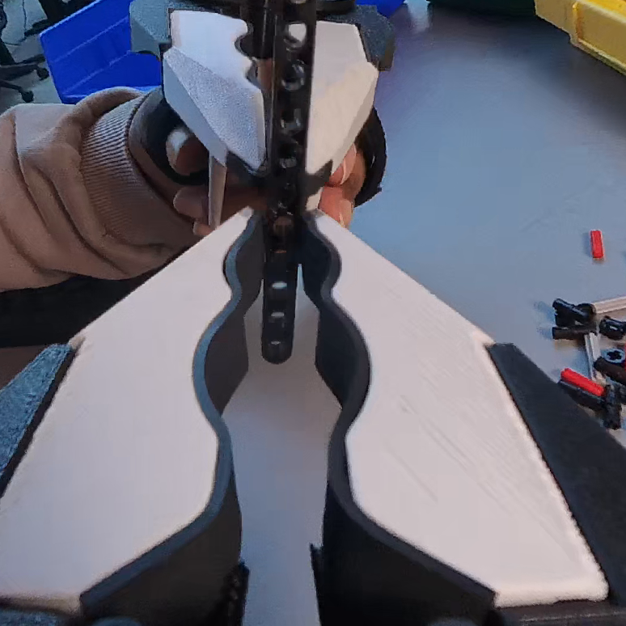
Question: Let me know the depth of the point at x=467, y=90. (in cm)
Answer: 45 centimeters

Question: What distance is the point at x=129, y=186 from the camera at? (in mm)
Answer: 312 millimeters

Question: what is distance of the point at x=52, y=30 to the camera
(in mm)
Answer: 546 millimeters

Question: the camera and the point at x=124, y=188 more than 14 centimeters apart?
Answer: yes

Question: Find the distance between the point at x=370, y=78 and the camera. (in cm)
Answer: 19 centimeters

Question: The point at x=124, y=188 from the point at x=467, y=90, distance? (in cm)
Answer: 26 centimeters

